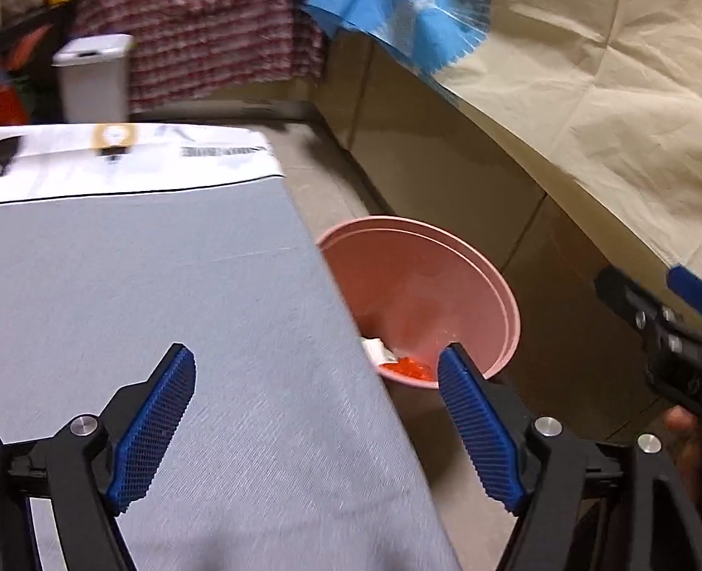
### Checking: how far is pixel (x=489, y=348) from the grey counter at pixel (x=97, y=309)? A rough figure will do.
40cm

### Range to the grey counter at pixel (x=97, y=309)? A rough figure will do.
26cm

### Guess how far pixel (x=527, y=94) is from the lens. A rough figure will do.
39cm

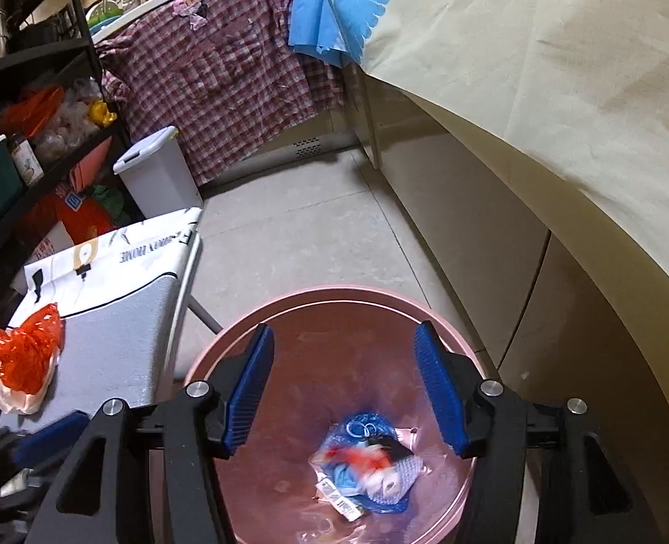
### Checking: how far is the pink bin at pixel (x=302, y=377) from pixel (x=206, y=237)? A rough figure will do.
75cm

### Range to the pink bin at pixel (x=302, y=377)? A rough figure will do.
34cm

### Guess how far pixel (x=296, y=358) is from the lens. A rough figure will do.
32cm

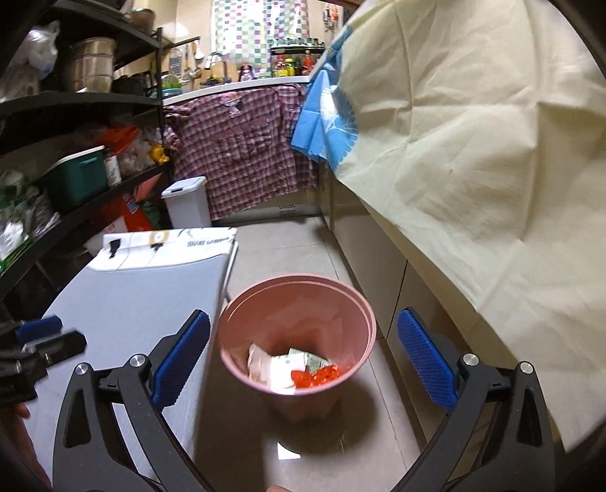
### Checking: how far is pixel (x=449, y=235) from the pink bin at pixel (x=299, y=340)? A rough figure will do.
42cm

### Range to pixel (x=475, y=143)? A rough figure will do.
13cm

### Guess how far pixel (x=392, y=170) is from the lens. A rough figure will do.
29cm

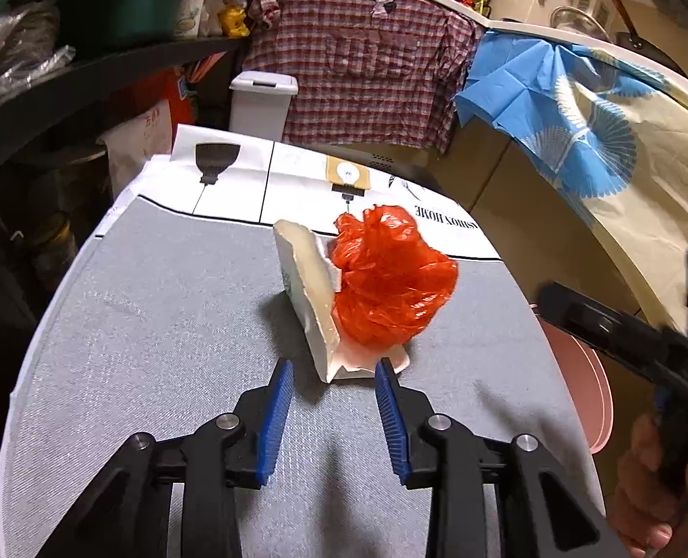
### Checking: how far is pixel (x=353, y=357) from pixel (x=293, y=282)? A rough figure will do.
6cm

### Range to the grey mat at pixel (x=150, y=324)? A rough figure will do.
17cm

### Guess how far the white tray at pixel (x=308, y=295) is from the lens. A rough figure will do.
15cm

